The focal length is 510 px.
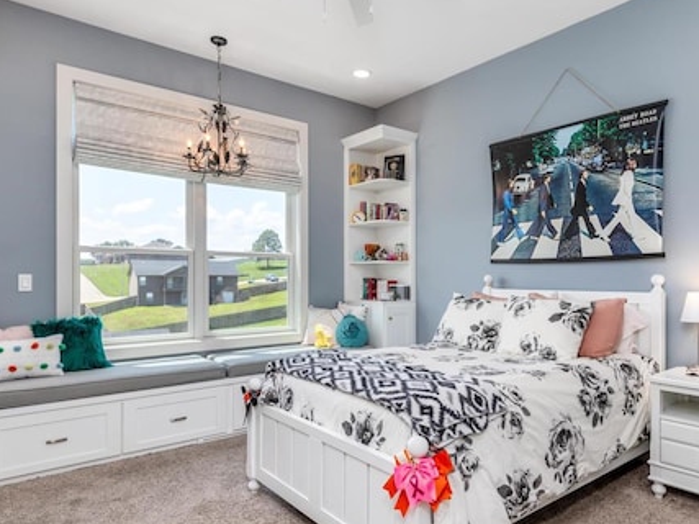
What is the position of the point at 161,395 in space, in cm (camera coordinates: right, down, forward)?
(-120, 87, 343)

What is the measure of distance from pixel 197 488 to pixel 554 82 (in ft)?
11.3

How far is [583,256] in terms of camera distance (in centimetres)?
322

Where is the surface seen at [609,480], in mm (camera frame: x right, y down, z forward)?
(1441, 1211, 2614)

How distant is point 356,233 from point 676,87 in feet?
9.64

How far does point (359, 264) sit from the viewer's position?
4963mm

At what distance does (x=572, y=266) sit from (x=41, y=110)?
3.64m

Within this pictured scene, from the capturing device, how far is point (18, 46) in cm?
356

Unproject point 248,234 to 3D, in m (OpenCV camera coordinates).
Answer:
(-0.85, -0.22, 4.53)

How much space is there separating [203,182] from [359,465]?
2959 mm

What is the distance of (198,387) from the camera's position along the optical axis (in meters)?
3.58

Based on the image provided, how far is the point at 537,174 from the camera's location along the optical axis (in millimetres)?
3527

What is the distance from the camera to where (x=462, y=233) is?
165 inches

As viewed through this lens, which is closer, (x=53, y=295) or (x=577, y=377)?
(x=577, y=377)

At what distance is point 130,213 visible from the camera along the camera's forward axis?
13.2 feet

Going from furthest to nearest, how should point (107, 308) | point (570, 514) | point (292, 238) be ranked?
point (292, 238) → point (107, 308) → point (570, 514)

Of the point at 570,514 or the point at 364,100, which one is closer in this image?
the point at 570,514

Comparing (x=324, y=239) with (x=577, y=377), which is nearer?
(x=577, y=377)

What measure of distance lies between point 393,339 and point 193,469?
6.28ft

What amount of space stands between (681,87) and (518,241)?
1401mm

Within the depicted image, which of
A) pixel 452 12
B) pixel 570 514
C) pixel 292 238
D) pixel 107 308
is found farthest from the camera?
pixel 292 238

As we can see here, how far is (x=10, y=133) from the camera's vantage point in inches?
139

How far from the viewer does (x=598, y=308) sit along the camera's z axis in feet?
9.37
